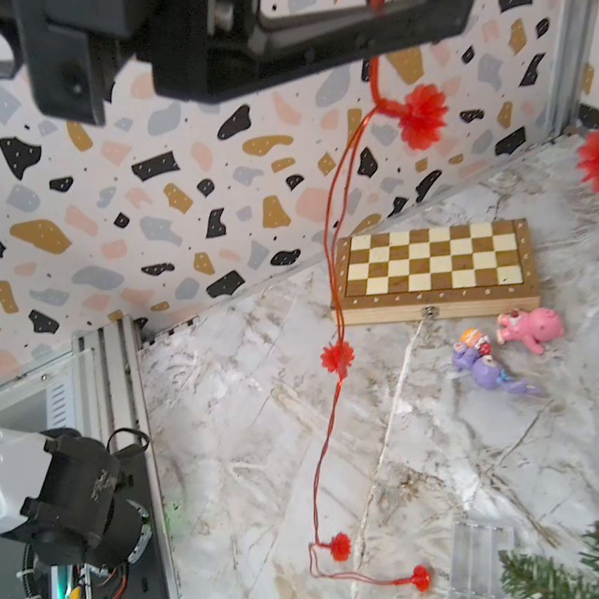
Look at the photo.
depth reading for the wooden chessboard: 0.576 metres
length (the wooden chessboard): 0.230 metres
